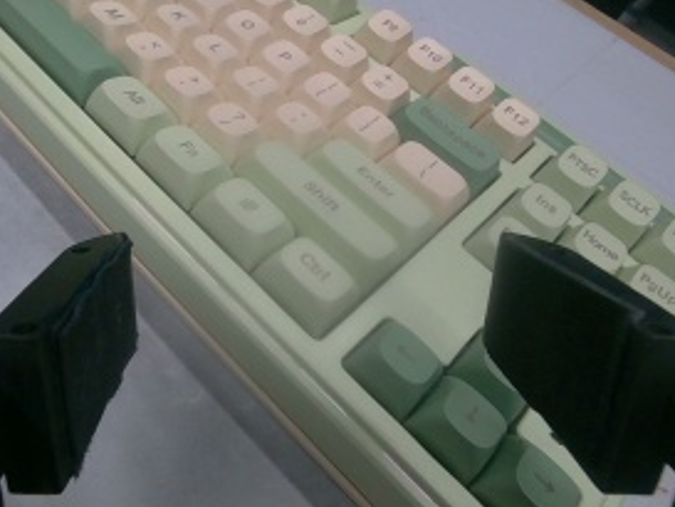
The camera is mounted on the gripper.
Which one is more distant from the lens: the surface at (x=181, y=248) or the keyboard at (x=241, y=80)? keyboard at (x=241, y=80)
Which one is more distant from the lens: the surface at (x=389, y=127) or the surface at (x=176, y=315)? surface at (x=389, y=127)
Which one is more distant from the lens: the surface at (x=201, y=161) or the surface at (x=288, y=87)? surface at (x=288, y=87)
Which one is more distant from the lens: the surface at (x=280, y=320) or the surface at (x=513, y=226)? surface at (x=513, y=226)
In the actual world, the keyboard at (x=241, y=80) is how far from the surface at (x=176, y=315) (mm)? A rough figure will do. 75
